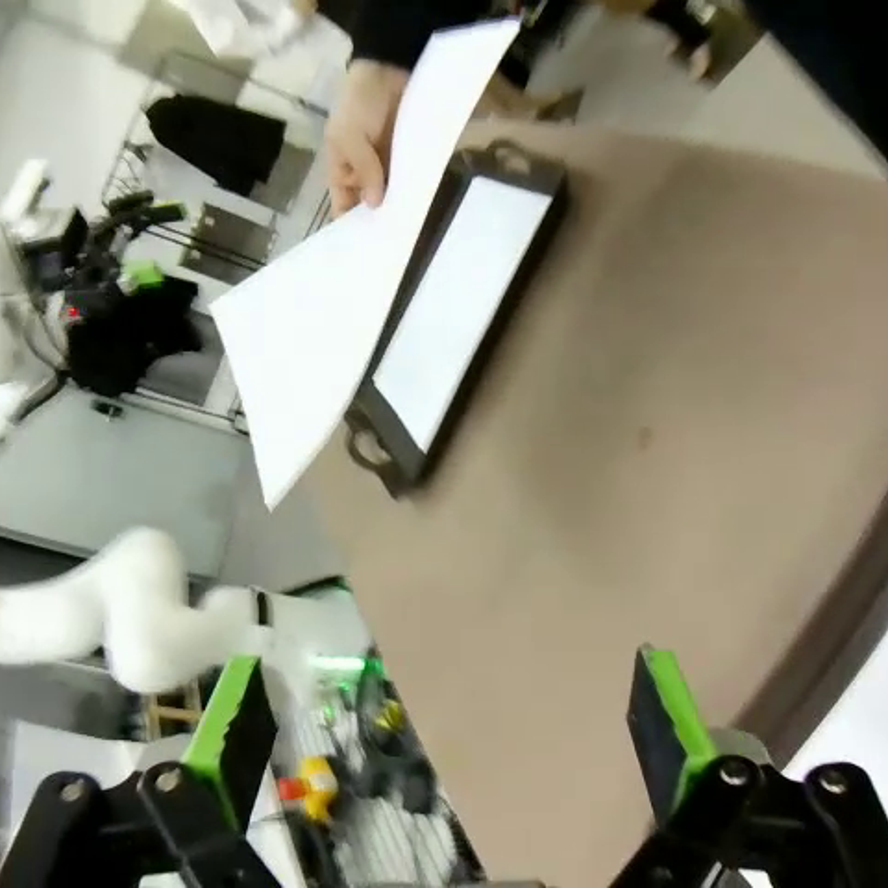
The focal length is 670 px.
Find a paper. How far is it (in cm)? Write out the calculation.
Position in the image: (468, 276)
Edges: (398, 417), (513, 187)
Apparent size = √((513 - 398)² + (417 - 187)²) = 257 px
Real size ≈ 30.3 cm
Distance = focal length × real size / apparent size = 670 × 30.3 / 257 = 79.0 cm
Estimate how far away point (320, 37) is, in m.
1.768
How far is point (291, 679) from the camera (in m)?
0.981
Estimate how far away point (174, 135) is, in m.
3.452
